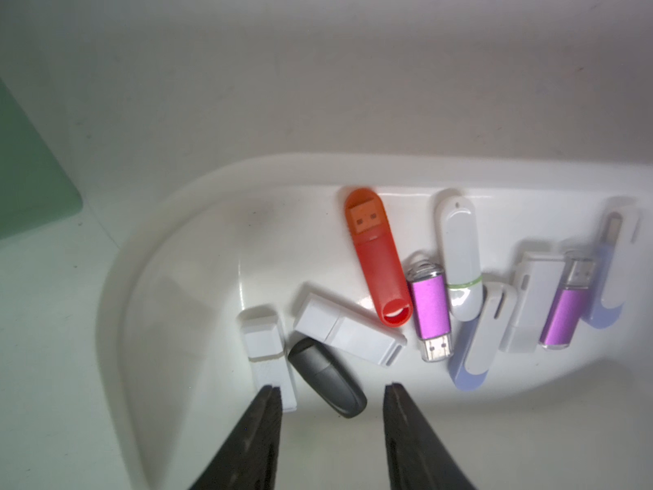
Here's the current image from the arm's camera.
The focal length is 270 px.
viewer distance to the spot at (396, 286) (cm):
12.6
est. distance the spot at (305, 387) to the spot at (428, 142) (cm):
13.5
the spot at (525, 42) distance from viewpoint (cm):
10.1
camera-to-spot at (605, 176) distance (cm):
12.0
